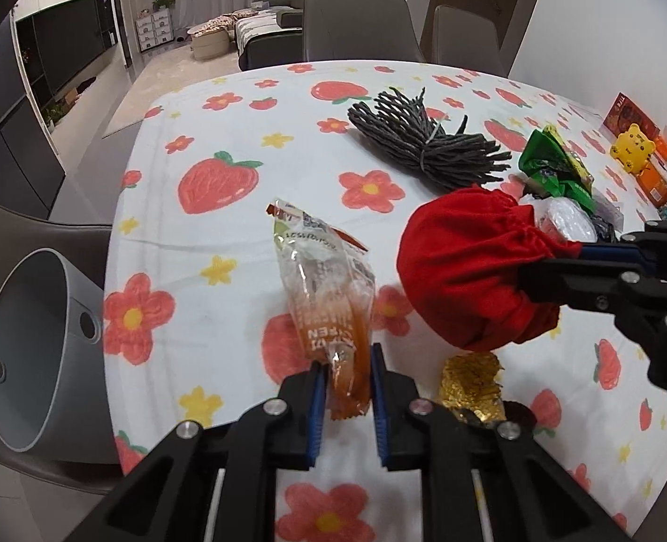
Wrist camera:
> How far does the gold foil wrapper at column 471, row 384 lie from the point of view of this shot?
I'd estimate 13.5 cm.
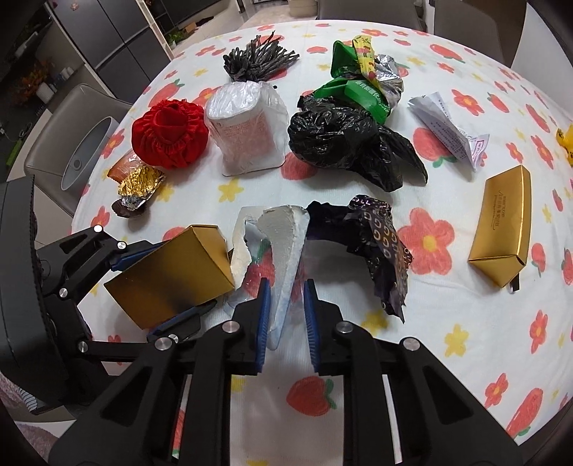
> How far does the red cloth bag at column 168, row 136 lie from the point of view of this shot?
I'd estimate 16.8 cm.
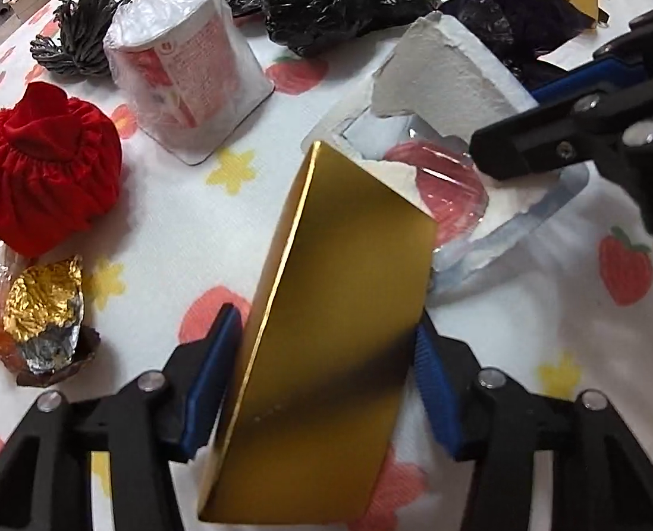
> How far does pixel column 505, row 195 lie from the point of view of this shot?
I'd estimate 10.5 cm.
